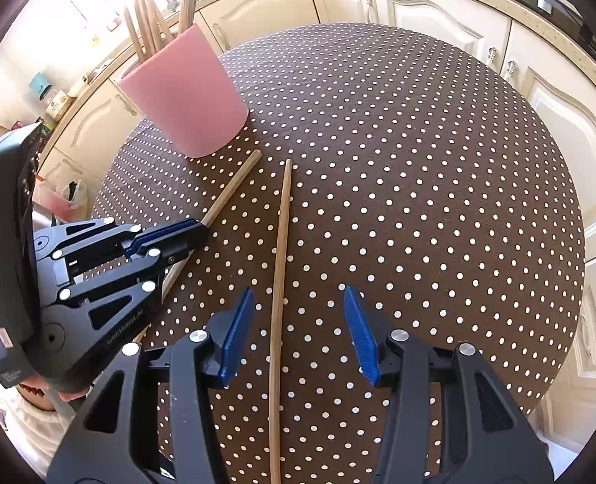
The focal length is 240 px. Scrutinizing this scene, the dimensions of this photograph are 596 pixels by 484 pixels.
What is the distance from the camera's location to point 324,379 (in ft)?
0.411

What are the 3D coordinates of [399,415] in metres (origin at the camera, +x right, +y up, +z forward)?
(0.027, -0.046, 0.046)

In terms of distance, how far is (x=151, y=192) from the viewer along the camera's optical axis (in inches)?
8.65

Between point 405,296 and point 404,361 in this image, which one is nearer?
point 404,361

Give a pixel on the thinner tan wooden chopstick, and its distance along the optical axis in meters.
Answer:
(280, 286), 0.149 meters

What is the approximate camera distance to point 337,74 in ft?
0.668

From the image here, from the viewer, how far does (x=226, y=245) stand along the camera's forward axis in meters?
0.170

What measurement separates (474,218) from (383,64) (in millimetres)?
195

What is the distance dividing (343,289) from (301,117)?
152 millimetres

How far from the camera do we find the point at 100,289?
0.082 m

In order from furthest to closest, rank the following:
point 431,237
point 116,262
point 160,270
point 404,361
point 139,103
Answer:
point 116,262, point 139,103, point 431,237, point 160,270, point 404,361

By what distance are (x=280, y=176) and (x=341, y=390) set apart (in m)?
0.155

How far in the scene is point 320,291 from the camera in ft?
0.468

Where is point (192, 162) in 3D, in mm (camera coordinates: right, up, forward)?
(-107, 79, 213)

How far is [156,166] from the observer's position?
232 millimetres

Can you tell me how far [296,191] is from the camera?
0.169 meters

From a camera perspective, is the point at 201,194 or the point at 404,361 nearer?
the point at 404,361

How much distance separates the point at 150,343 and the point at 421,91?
1.116 feet
